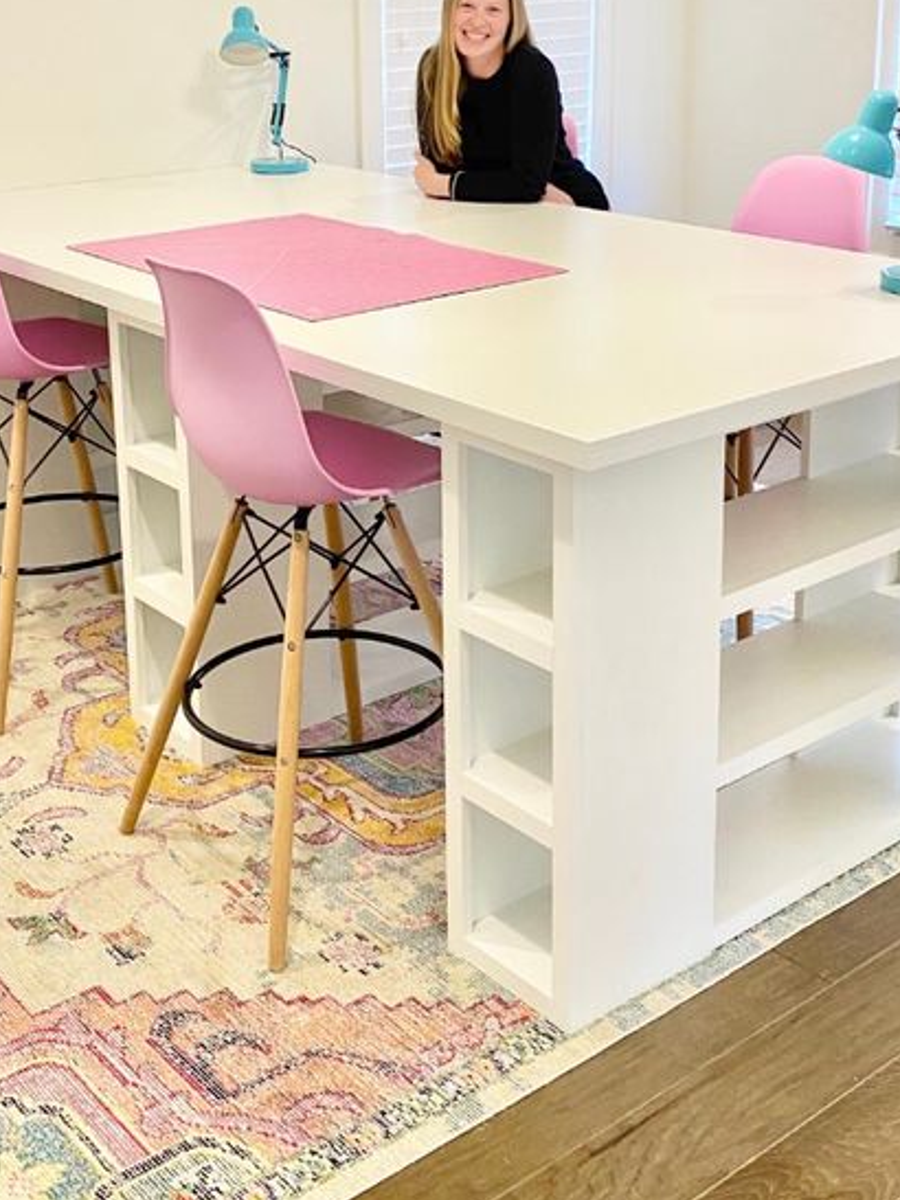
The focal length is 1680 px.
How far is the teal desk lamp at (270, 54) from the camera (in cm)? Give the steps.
Edges: (241, 5), (287, 176)
Real span ≈ 41.7 cm
Apparent span = sqrt((287 - 241)^2 + (176 - 5)^2) = 177 px
Depth = focal length * real span / apparent span = 1680 * 41.7 / 177 = 395.8 cm
